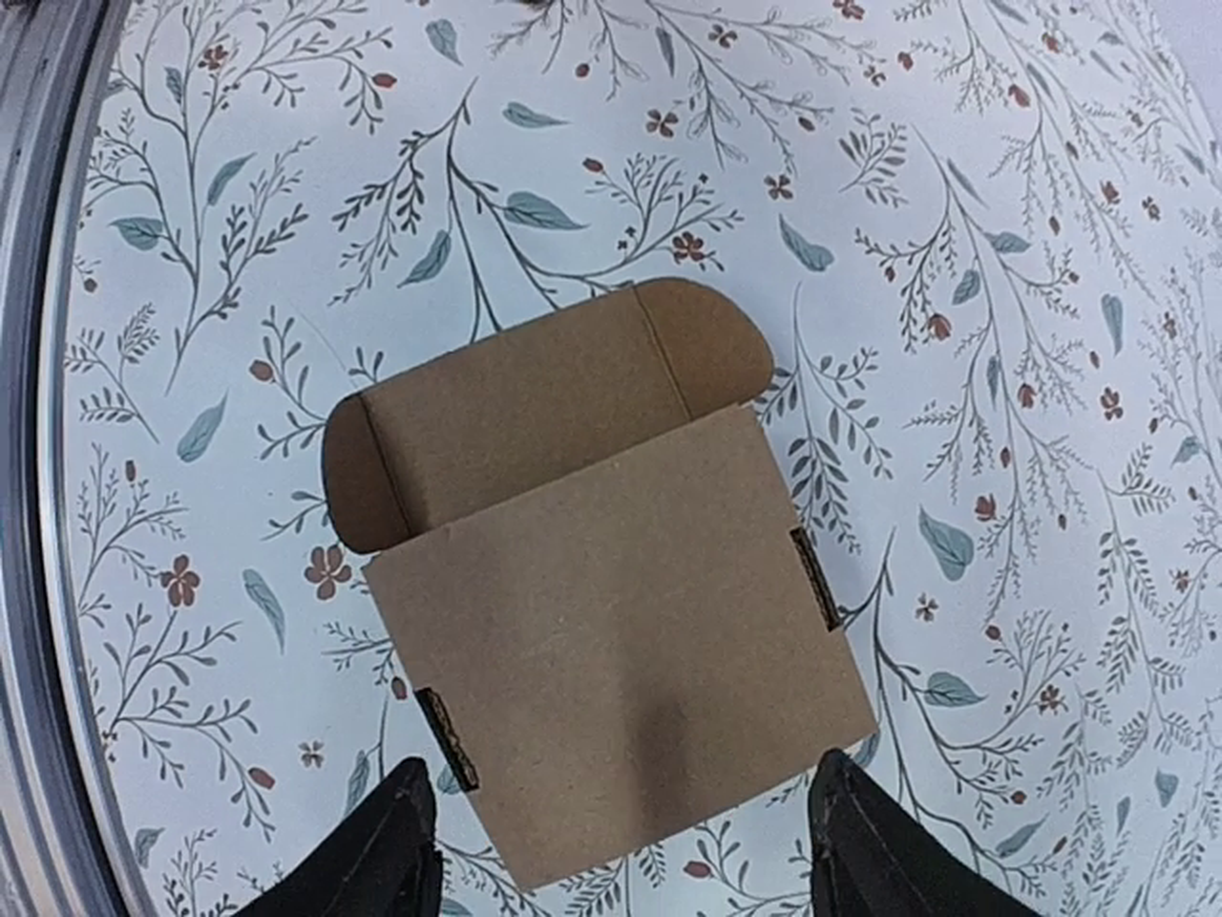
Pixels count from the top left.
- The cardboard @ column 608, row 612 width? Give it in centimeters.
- Best guess: 10.8 centimetres.
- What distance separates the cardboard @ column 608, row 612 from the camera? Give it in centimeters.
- Estimated at 16.0 centimetres.
